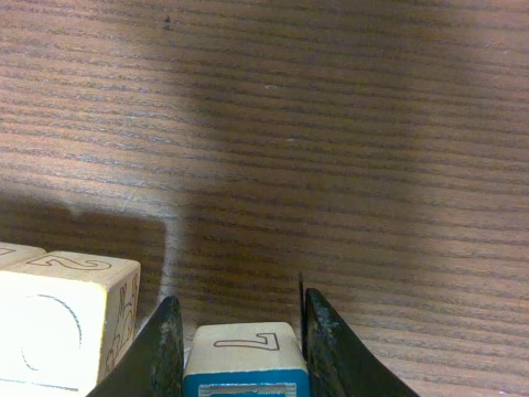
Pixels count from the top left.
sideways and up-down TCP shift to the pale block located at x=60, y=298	left 4.0cm, up 1.6cm
